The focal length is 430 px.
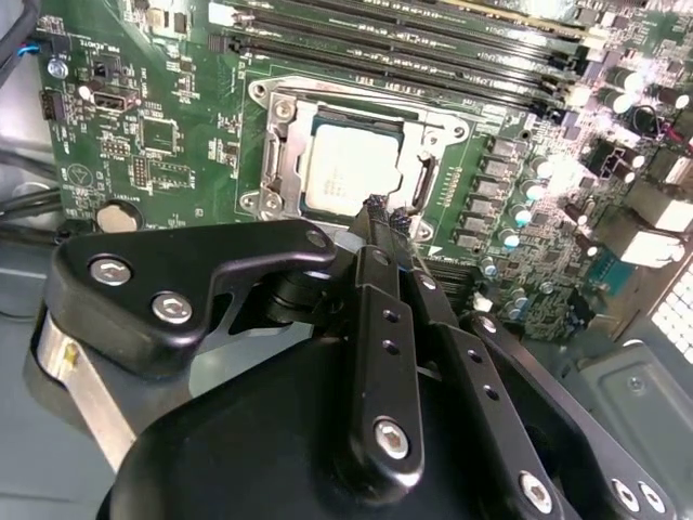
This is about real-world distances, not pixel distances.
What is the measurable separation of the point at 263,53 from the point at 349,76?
37 millimetres

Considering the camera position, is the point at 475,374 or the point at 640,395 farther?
the point at 640,395

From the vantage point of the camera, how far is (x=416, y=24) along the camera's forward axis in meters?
0.175

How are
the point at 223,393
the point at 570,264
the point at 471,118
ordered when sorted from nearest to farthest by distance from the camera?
the point at 223,393
the point at 471,118
the point at 570,264

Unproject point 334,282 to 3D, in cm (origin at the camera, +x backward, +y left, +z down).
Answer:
(-11.2, 0.3, 0.6)

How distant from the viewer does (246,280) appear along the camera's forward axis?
0.095 m

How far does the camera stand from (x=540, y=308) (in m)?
0.261

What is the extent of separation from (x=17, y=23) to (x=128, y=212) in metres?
0.089

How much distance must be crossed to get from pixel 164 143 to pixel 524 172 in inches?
6.95

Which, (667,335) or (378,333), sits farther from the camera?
(667,335)

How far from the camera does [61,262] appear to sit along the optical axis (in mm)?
69

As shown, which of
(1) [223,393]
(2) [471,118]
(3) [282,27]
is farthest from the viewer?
(2) [471,118]

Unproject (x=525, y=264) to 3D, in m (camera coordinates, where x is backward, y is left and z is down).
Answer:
(-0.243, -0.103, 0.004)

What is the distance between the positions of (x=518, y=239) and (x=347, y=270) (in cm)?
14.1

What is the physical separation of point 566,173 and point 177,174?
194 mm

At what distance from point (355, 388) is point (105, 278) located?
4.4 cm

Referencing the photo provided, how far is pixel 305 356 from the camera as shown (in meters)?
0.081

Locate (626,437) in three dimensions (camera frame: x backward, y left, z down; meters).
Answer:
(-0.190, -0.126, 0.080)

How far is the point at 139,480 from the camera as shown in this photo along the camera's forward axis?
0.051 metres

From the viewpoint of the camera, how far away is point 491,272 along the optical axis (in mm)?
236

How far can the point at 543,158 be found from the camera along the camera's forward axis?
205 mm

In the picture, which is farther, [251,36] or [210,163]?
[210,163]

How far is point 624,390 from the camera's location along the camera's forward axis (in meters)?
0.201
